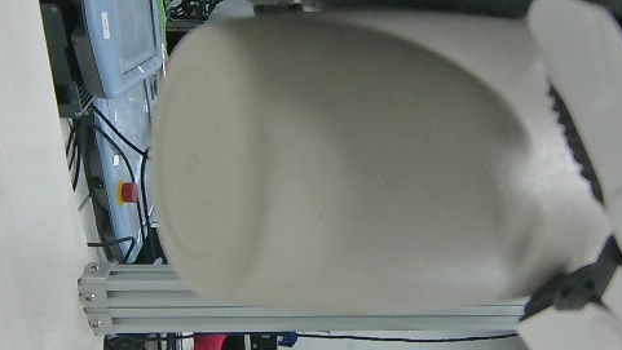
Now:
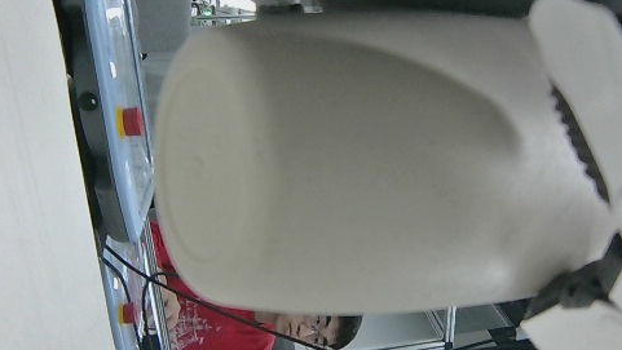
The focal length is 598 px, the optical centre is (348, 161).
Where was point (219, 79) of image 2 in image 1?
moved
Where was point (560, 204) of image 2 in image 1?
moved
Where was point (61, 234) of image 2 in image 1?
out of view
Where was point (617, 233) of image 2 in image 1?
on the gripper
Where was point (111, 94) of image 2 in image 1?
out of view
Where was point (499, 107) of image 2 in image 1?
moved
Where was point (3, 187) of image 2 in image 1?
out of view
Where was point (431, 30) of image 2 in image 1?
moved
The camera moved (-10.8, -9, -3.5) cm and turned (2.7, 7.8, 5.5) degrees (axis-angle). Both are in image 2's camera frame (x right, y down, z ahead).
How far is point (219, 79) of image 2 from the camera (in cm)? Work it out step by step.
Same point in image 1: it moved, so can't triangulate
Estimated depth: about 10.2 cm
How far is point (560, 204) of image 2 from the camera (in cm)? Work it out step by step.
Same point in image 1: it moved, so can't triangulate
Estimated depth: about 10.8 cm
